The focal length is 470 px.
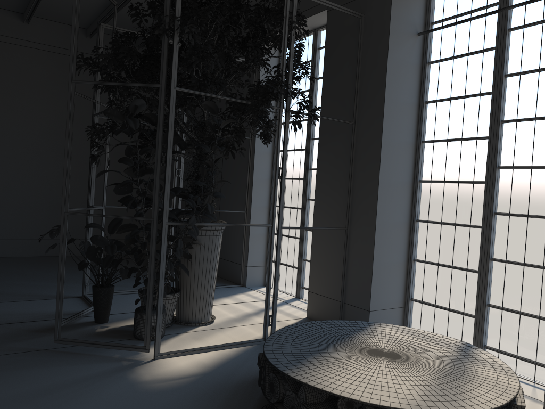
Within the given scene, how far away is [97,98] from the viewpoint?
5.86 meters

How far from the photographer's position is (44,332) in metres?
4.43

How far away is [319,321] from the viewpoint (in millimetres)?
4000

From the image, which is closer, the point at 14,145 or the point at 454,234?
the point at 454,234

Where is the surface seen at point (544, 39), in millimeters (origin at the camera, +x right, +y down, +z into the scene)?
(2329, -1414, 4038)

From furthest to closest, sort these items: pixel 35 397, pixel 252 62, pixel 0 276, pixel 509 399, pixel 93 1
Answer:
pixel 93 1, pixel 0 276, pixel 252 62, pixel 35 397, pixel 509 399

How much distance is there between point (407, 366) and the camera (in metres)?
3.09

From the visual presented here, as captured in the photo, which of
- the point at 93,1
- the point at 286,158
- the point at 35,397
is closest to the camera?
the point at 35,397

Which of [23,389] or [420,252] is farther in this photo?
[420,252]

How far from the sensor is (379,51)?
4835mm

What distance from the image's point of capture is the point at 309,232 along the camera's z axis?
6.54 m

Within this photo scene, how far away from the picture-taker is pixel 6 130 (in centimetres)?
831

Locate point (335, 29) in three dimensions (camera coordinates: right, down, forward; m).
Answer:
(0.72, -2.00, 5.41)

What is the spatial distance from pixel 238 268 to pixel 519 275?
421 centimetres

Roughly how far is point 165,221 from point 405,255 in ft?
8.58

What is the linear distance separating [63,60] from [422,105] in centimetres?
683

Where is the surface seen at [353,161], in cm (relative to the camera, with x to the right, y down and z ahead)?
(86, -46, 506)

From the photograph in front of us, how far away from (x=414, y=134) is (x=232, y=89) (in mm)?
3648

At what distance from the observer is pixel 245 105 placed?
4.58m

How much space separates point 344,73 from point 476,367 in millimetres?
3347

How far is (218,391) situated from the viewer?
3.39m

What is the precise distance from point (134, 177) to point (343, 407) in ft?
10.1
